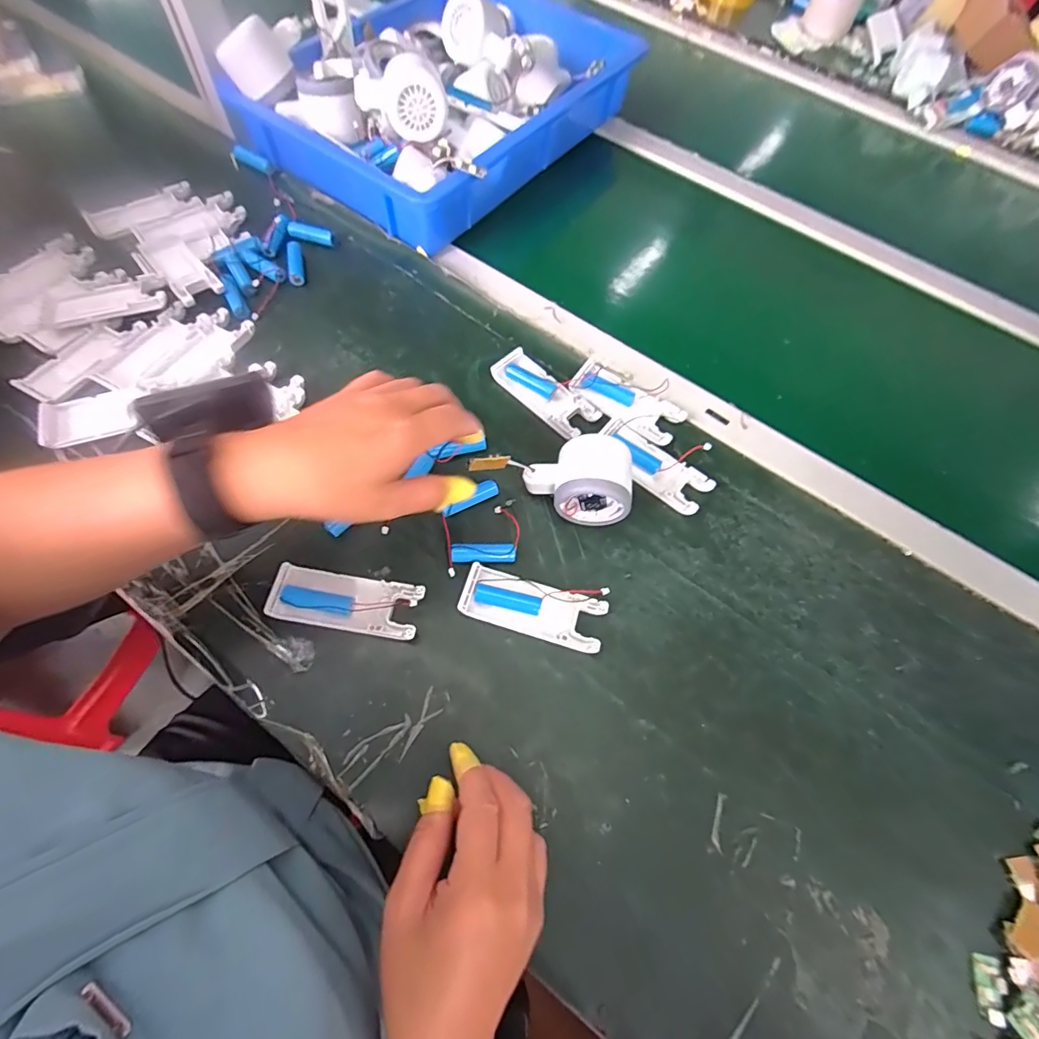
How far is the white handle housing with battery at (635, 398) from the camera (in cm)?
45.6
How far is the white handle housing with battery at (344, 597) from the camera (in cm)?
35.9
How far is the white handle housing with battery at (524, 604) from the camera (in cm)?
37.0
